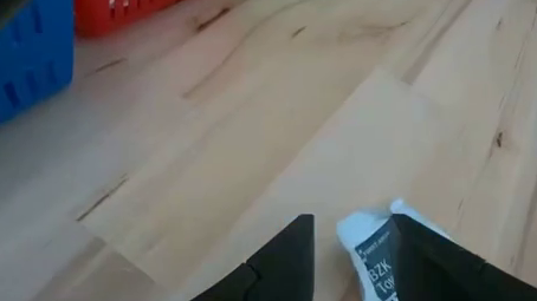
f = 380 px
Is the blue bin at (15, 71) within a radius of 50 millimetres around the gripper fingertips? No
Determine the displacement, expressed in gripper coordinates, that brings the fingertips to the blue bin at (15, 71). Left by 106 millimetres, up by 43 millimetres, forward by 26 millimetres
